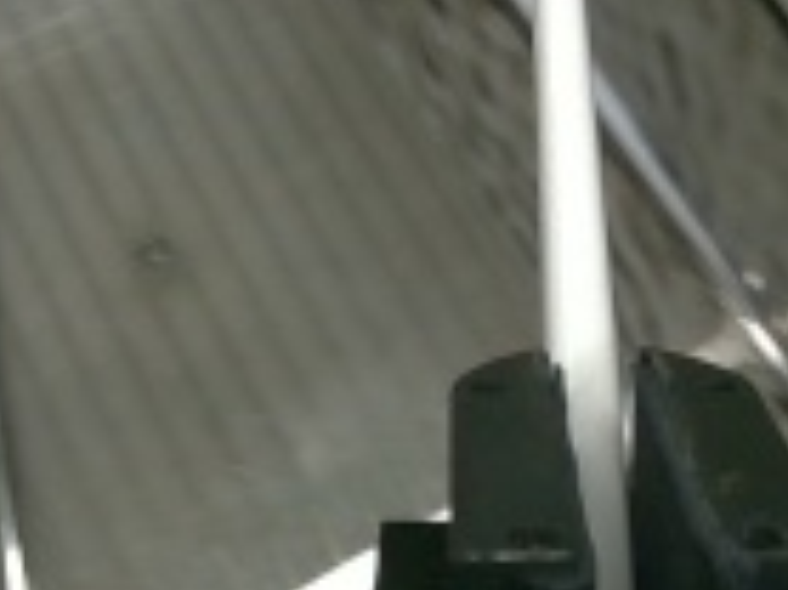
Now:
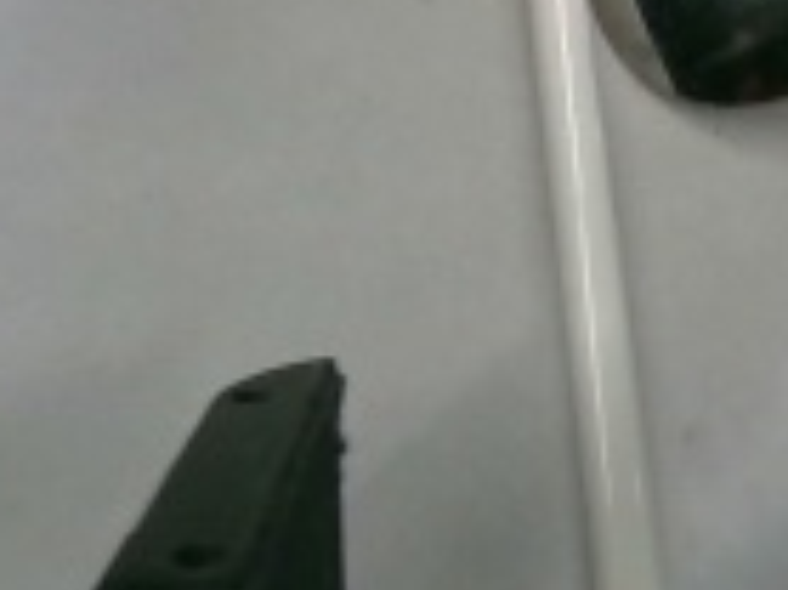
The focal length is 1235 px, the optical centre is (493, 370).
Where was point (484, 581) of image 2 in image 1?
out of view
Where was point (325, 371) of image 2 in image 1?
on the gripper
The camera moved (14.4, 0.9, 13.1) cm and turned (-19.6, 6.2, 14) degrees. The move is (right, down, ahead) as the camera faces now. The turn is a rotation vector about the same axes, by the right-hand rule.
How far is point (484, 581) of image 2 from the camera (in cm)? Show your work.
In image 1: out of view, so can't triangulate
Depth by eye ≈ 13.1 cm
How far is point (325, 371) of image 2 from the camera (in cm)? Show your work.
In image 1: it moves with the camera, so can't triangulate
Depth by eye ≈ 9.9 cm
